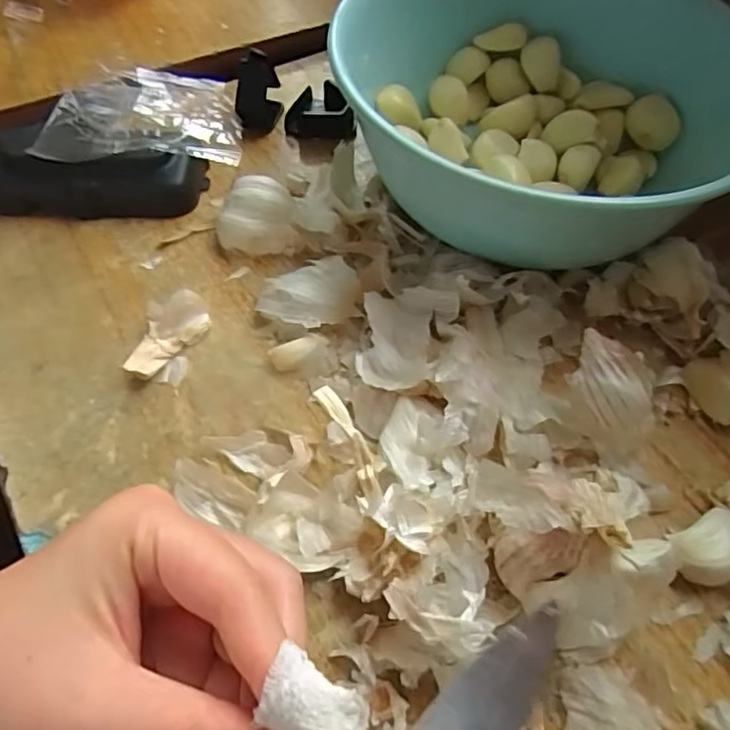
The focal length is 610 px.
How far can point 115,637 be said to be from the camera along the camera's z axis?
16.4 centimetres

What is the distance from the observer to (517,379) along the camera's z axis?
246 mm

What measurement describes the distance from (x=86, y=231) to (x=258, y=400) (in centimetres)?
12.6

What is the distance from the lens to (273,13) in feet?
1.147

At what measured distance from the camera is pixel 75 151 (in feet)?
0.910

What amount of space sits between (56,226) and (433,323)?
7.47 inches

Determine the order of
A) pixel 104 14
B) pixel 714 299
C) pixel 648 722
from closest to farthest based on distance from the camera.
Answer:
pixel 648 722 < pixel 714 299 < pixel 104 14

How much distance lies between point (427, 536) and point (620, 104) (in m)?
0.234

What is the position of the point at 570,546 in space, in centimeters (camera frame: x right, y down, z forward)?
(6.4, 5.6, 18.9)

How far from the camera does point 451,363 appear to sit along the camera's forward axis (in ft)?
0.767

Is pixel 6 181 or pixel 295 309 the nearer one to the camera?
pixel 295 309

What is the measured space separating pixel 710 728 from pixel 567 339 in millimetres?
144

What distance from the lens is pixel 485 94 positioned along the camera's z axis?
0.323 metres

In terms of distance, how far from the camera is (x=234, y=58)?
0.343 metres

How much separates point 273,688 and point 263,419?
0.390 ft

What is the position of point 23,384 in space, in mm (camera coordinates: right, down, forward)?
(-140, 8, 256)

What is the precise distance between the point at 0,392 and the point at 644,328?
0.896 ft

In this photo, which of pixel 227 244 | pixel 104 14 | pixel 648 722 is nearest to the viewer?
pixel 648 722

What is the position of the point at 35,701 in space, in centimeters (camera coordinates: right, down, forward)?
(-7.8, 8.0, 15.2)

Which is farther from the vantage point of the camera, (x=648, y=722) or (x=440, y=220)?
(x=440, y=220)

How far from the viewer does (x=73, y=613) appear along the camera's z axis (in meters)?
0.163

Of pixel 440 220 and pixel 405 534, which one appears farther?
pixel 440 220

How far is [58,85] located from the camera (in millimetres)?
321
